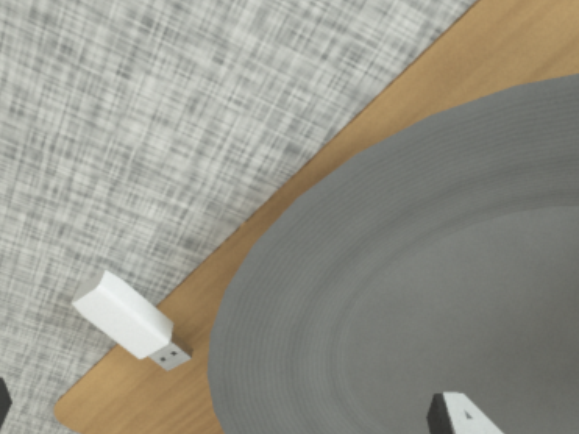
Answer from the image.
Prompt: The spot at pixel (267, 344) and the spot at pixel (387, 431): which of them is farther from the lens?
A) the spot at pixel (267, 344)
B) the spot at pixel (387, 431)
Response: B

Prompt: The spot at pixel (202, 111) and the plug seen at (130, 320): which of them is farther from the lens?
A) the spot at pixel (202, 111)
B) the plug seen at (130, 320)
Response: B

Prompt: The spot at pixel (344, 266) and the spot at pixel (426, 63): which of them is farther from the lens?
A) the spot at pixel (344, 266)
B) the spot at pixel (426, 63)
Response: A

